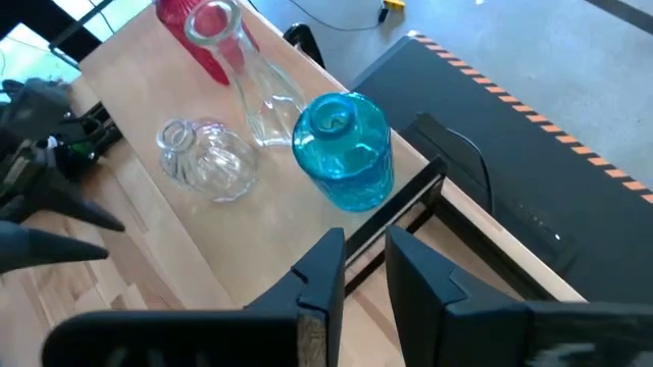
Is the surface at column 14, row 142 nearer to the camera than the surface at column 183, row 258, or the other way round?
surface at column 14, row 142
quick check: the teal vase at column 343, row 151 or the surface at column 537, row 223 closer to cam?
teal vase at column 343, row 151
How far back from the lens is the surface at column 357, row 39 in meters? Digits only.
1.544
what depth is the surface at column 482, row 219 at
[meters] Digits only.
0.384
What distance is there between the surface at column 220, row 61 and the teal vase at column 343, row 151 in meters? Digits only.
0.109
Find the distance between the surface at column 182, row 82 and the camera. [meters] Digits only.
0.360
